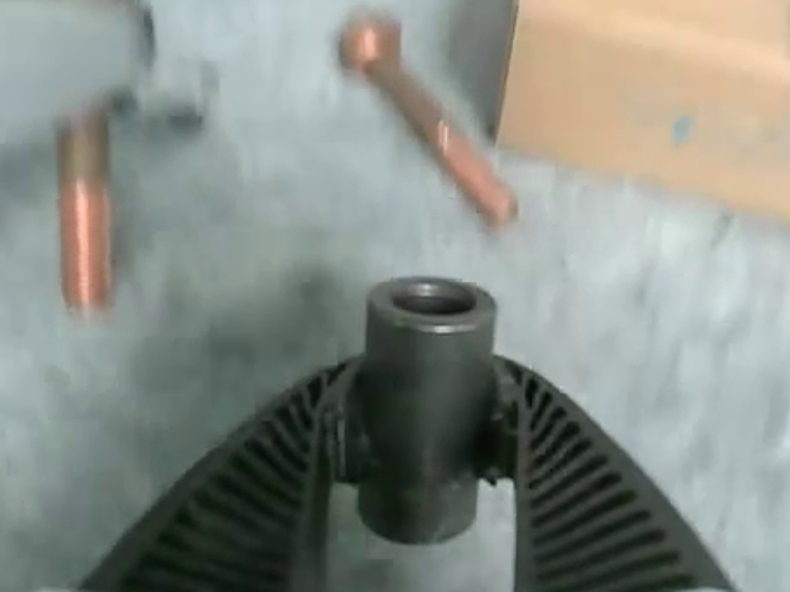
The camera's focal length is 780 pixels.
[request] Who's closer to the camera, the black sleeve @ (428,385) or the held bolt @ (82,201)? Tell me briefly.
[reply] I'd say the black sleeve.
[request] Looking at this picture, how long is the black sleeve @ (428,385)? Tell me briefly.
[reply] Looks like 3.9 cm.
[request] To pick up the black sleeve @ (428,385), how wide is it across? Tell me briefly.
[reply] Maybe 2.1 cm.
